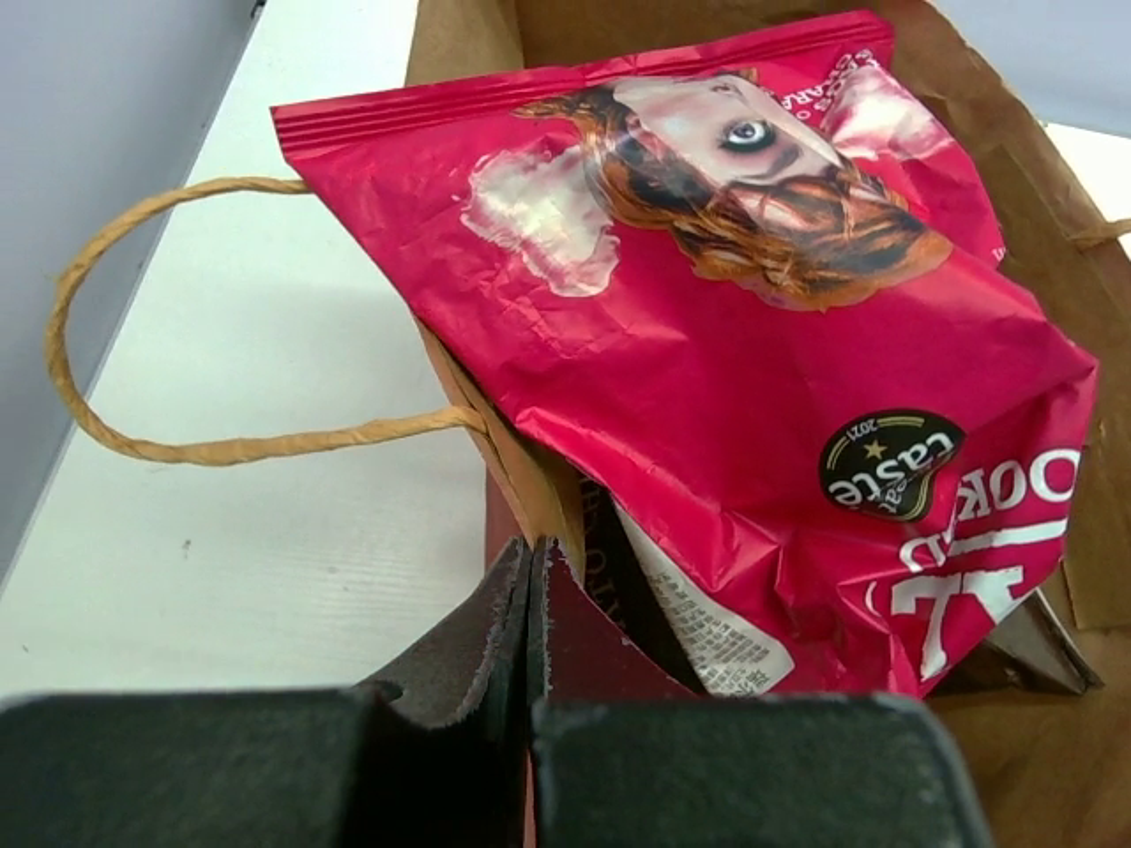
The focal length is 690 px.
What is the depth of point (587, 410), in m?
0.17
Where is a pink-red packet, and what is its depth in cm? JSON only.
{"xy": [704, 260], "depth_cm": 16.1}
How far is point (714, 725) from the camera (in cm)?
3.3
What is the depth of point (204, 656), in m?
0.35
